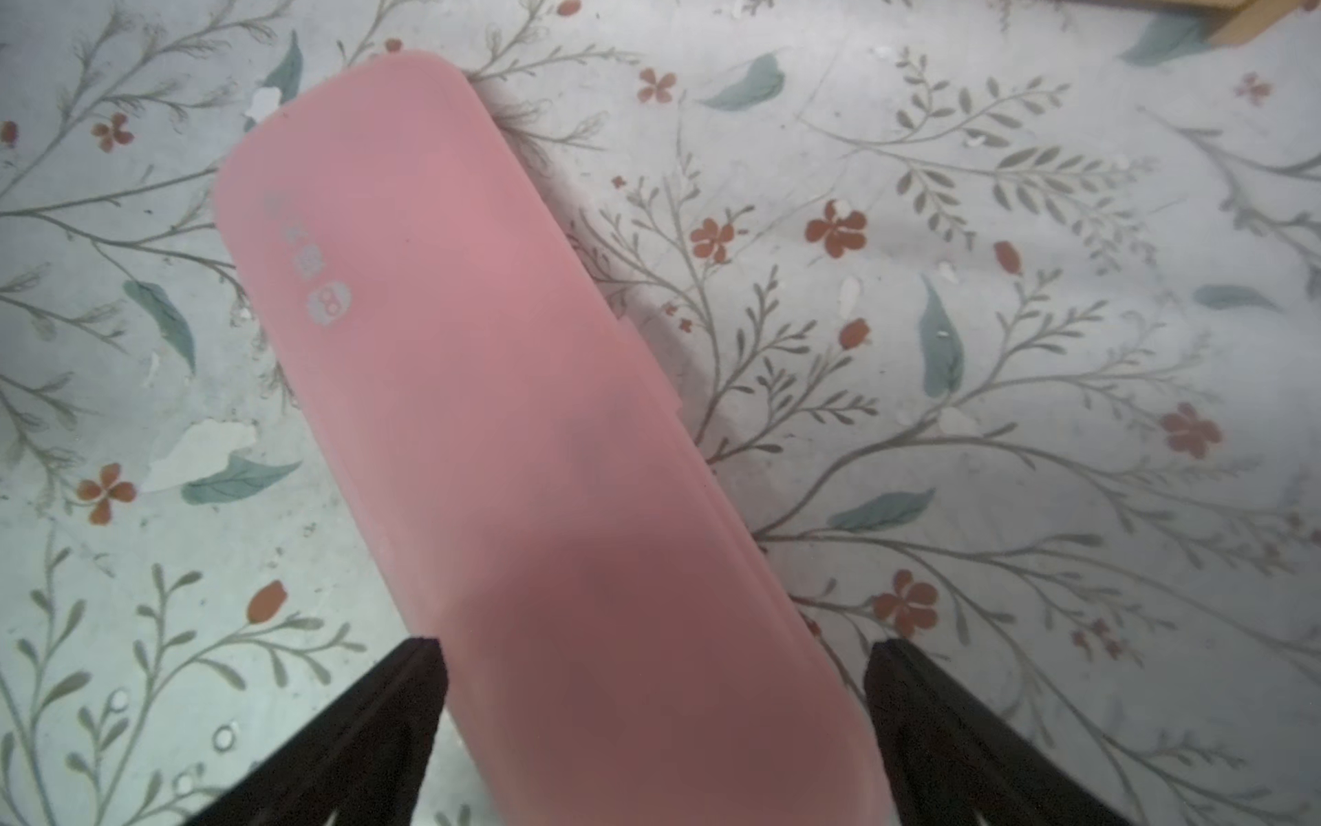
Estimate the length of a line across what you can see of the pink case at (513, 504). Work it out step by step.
Actual size ≈ 8.7 cm
Edges: (386, 580), (677, 408)
Apparent size = sqrt((677 - 386)^2 + (580 - 408)^2) = 338 px
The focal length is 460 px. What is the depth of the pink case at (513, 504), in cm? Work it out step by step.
Depth = focal length * actual size / apparent size = 460 * 8.7 / 338 = 11.8 cm
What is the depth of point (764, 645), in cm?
11.5
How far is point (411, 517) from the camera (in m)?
0.120
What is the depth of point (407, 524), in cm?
11.9
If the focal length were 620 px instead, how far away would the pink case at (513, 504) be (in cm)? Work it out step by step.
Depth = focal length * actual size / apparent size = 620 * 8.7 / 338 = 16.0 cm
